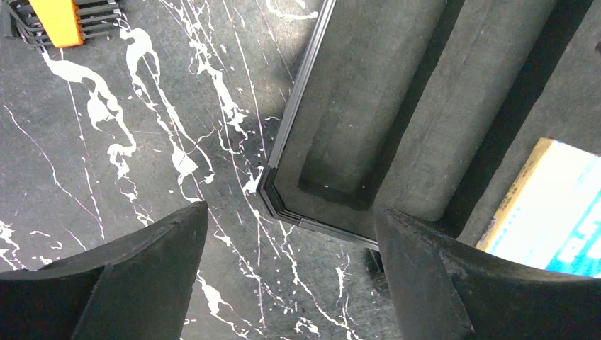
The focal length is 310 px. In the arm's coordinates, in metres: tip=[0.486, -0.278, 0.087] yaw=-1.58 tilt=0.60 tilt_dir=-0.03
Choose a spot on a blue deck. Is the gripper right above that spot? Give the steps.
Blue deck: pixel (553, 212)
Going straight down, the gripper lands at: (290, 203)
Offset right in the picture ≈ 0.128 m
Offset up in the picture ≈ 0.000 m
Picture right, in the arm's axes = (cos(yaw), sin(yaw)) = (cos(-1.58), sin(-1.58)) = (-0.009, -1.000)
Picture up, in the arm's axes = (-sin(yaw), cos(yaw)) = (1.000, -0.009)
Move = offset right × picture right + offset up × picture up = 0.128 × (-0.009, -1.000) + 0.000 × (1.000, -0.009) = (-0.001, -0.128) m
Target = tip + move = (0.486, -0.278) + (-0.001, -0.128) = (0.485, -0.406) m
Length of the move = √((-0.001)² + (-0.128)²) = 0.128 m
Lined up (within 0.02 m)? 0.128 ≥ 0.02, so no
